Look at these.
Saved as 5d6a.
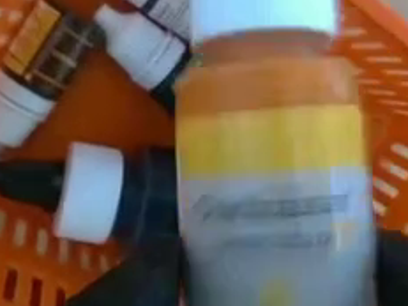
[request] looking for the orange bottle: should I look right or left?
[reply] Right.
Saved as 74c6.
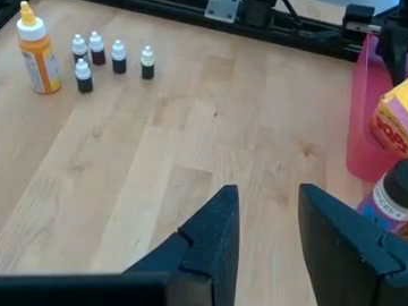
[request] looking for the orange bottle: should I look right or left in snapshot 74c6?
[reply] Left.
